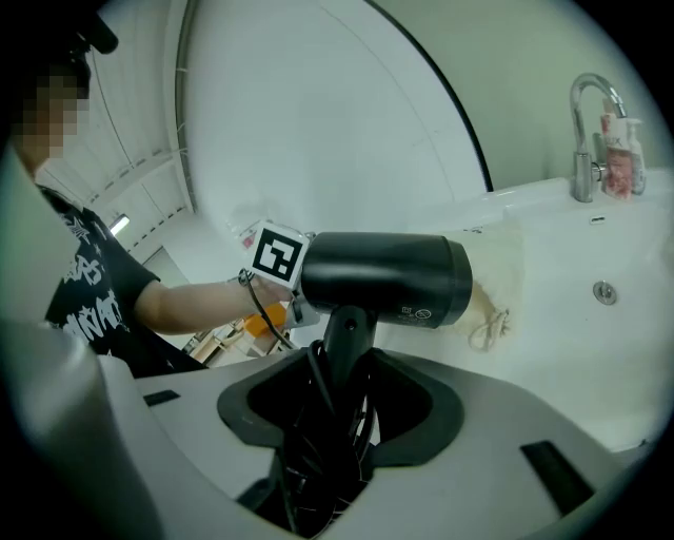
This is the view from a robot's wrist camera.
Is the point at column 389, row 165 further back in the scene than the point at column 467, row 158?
Yes
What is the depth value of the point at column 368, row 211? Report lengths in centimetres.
Around 59.2 cm
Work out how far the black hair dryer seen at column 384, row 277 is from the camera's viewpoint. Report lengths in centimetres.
Around 10.3 cm
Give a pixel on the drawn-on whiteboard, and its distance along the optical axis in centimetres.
I can't spot any drawn-on whiteboard.
